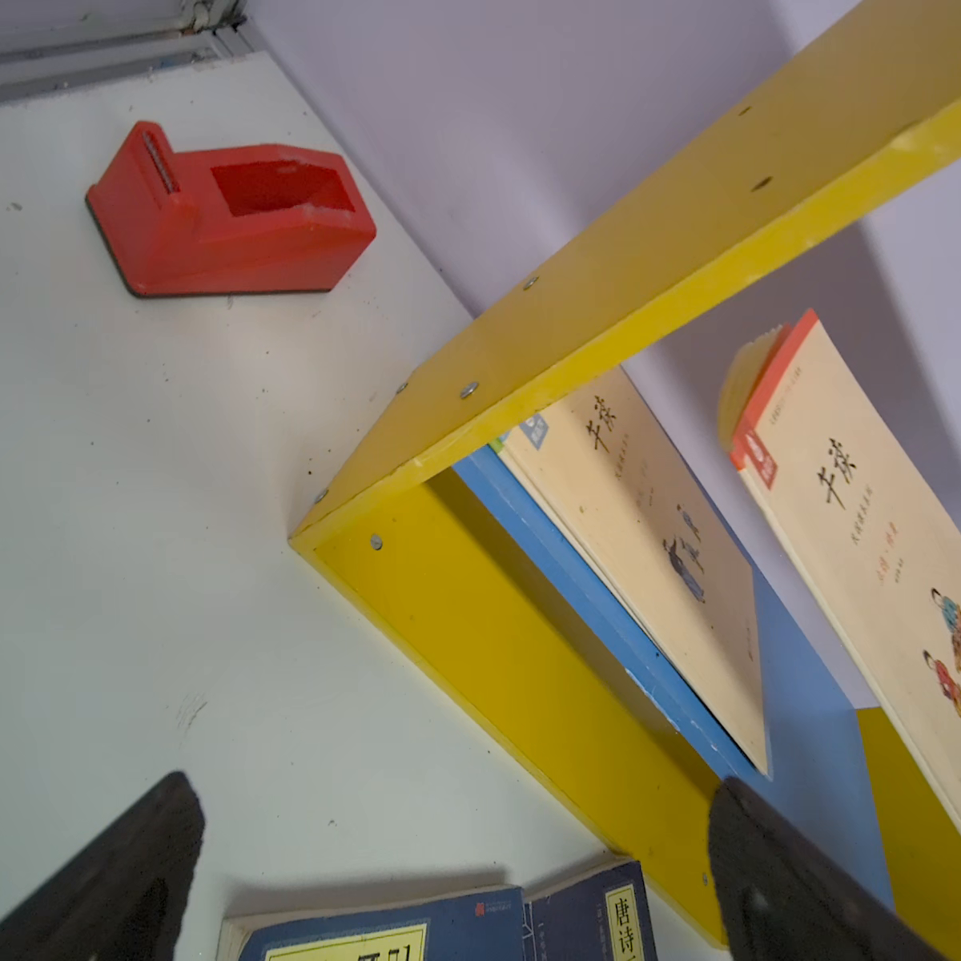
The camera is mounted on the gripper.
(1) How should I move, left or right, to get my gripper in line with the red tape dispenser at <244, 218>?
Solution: Left, no doubt.
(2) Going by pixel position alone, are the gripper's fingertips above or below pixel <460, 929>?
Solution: The gripper's fingertips appear above pixel <460, 929> in the photo.
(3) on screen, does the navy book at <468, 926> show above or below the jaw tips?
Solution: In the picture, the navy book at <468, 926> is below the jaw tips.
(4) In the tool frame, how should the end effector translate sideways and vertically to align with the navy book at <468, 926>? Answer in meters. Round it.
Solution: It's 0.01 m right and 0.26 m down.
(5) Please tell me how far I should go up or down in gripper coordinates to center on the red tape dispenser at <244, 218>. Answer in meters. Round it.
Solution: Move 0.08 m up.
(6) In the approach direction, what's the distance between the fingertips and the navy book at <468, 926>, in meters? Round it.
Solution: Around 0.11 m to go.
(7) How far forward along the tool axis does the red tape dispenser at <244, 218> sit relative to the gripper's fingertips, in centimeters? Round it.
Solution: 27 cm more.
